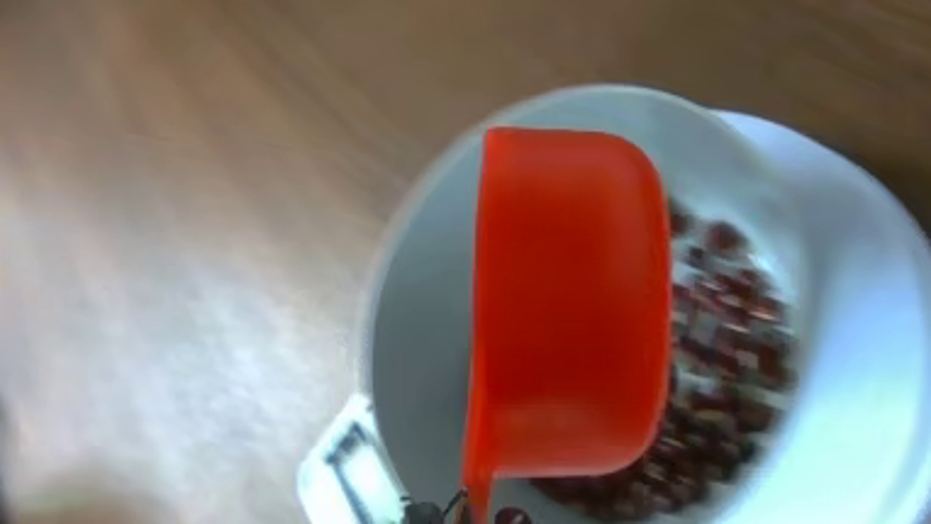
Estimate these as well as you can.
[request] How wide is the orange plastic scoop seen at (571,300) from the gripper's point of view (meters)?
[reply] 0.029 m
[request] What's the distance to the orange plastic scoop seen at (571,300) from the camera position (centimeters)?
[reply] 11.4 cm
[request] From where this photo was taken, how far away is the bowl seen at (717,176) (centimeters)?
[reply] 20.5 cm
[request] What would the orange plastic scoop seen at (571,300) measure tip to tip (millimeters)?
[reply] 53 mm
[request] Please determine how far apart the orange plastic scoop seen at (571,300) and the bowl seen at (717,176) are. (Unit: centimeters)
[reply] 10.7 cm
